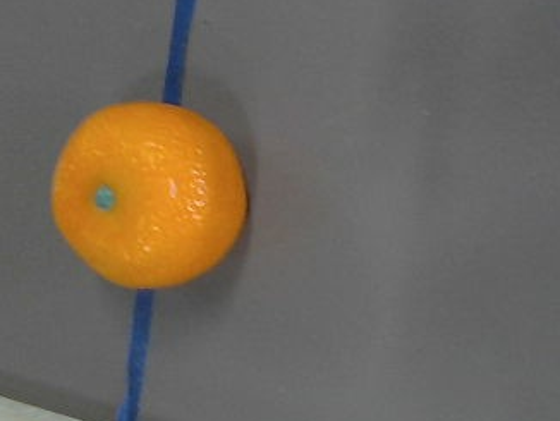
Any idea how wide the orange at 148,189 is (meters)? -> 0.074 m or so.
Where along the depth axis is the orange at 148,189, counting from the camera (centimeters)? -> 30.0 cm.
